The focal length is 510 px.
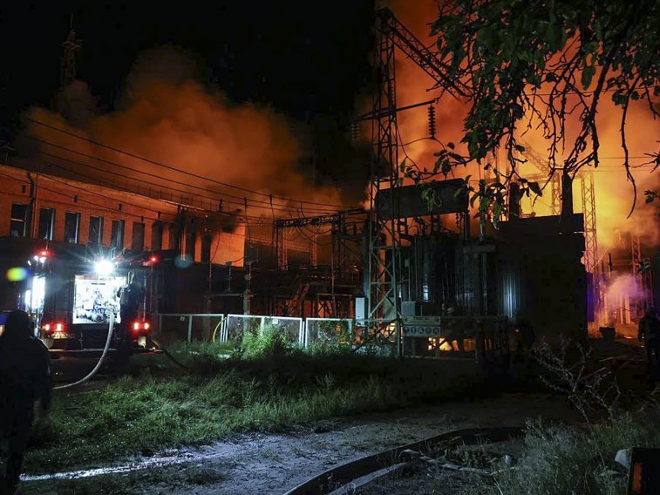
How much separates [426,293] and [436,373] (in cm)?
911

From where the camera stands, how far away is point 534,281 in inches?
911

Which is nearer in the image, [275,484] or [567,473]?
[567,473]

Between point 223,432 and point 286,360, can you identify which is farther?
point 286,360

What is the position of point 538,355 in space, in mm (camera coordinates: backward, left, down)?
(-14189, -5759, 3002)

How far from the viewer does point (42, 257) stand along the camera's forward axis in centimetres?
1388

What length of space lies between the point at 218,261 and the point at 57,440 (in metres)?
30.8

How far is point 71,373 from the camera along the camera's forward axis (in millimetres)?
13627

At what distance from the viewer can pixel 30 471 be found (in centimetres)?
566

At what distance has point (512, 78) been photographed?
439cm

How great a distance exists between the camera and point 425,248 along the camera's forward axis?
69.5 ft

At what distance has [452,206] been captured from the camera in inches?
743

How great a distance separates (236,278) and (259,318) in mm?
12915

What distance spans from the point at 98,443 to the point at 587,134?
6.81 meters

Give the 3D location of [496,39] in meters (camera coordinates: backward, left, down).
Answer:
(-3.06, -0.99, -1.24)

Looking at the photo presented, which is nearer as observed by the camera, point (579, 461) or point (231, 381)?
point (579, 461)

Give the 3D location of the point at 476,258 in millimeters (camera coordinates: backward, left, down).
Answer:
(-18398, -5252, 392)

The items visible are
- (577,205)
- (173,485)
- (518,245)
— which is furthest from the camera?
(577,205)

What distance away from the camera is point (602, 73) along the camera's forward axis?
397 cm

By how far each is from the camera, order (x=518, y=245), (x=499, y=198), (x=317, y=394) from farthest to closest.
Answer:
(x=518, y=245)
(x=317, y=394)
(x=499, y=198)

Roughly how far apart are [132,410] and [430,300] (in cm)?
1465

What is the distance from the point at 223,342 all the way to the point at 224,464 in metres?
12.1

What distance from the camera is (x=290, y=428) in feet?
26.5
